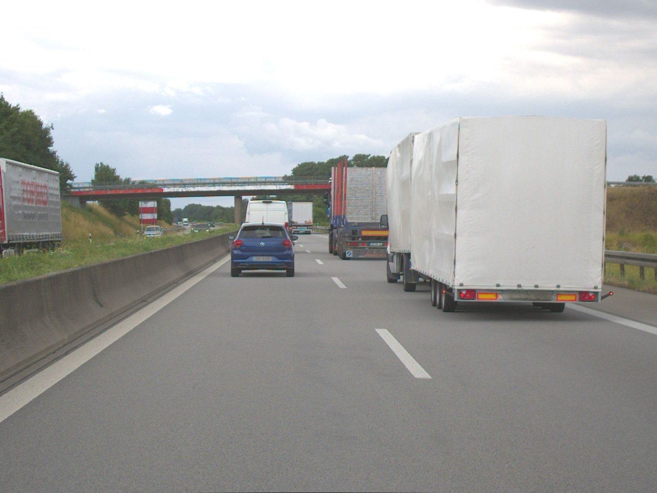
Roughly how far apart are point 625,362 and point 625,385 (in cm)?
206

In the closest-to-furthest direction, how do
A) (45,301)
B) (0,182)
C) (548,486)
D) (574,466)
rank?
1. (548,486)
2. (574,466)
3. (45,301)
4. (0,182)

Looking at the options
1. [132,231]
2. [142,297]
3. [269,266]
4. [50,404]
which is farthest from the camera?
[269,266]

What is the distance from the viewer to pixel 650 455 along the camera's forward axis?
9050 millimetres

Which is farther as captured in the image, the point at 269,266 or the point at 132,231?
the point at 269,266

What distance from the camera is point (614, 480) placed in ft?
26.8

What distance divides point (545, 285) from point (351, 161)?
1512 inches

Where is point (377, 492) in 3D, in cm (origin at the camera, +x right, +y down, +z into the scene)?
(27, 135, 777)

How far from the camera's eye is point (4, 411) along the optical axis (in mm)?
10996

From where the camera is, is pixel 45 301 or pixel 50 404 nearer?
pixel 50 404

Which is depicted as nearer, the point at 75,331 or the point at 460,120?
the point at 75,331

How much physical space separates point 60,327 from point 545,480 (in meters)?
9.19

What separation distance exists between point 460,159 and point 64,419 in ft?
40.6

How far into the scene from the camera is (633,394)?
477 inches

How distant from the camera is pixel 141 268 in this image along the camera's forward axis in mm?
25650

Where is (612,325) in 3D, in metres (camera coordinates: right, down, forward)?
(3.99, 1.10, 19.83)

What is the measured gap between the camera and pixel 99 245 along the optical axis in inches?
1038

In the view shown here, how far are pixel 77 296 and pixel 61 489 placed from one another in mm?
10400

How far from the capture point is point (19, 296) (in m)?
14.6

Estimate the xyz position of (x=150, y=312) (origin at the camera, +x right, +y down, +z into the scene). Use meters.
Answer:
(-2.85, 1.05, 22.43)

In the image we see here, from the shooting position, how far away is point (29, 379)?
42.7 ft

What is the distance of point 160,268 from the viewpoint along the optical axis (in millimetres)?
29115

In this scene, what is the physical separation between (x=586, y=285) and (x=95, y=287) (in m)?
6.95
